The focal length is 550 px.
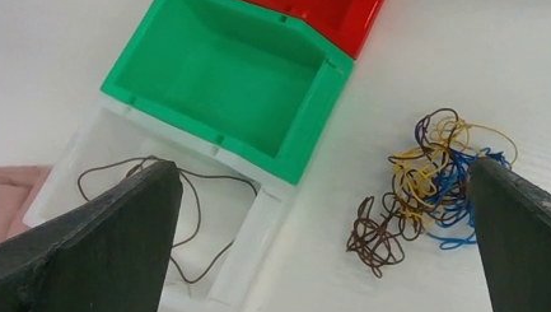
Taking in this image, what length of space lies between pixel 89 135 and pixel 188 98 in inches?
4.11

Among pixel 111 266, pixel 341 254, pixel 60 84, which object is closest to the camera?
pixel 111 266

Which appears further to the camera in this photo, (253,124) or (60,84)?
(60,84)

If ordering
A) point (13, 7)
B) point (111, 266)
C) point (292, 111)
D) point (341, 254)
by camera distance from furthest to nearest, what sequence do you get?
point (13, 7) > point (292, 111) > point (341, 254) > point (111, 266)

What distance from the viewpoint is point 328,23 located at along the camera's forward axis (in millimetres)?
510

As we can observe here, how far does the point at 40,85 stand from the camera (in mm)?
602

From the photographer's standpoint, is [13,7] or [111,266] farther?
[13,7]

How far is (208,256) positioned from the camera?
1.624 ft

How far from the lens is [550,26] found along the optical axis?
46.0 centimetres

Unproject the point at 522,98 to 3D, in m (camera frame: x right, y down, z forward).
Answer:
(0.213, -0.049, 0.452)

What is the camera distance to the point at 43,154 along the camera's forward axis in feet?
1.890

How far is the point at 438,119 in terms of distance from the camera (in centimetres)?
46.8

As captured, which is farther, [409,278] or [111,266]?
[409,278]

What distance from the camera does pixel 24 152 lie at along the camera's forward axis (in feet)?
1.913

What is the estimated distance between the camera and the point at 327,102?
469 mm

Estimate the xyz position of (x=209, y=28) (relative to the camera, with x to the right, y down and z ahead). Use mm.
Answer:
(-64, -126, 544)

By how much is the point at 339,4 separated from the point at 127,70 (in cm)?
20.4

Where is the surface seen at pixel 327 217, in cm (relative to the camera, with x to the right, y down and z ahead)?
(4.6, 5.1, 47.6)

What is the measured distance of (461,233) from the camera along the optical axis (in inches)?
17.29

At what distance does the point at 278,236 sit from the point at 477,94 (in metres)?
0.213

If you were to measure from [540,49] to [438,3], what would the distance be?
10.2 cm

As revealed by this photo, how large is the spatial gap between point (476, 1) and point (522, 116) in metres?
0.118

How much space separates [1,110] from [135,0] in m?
0.181
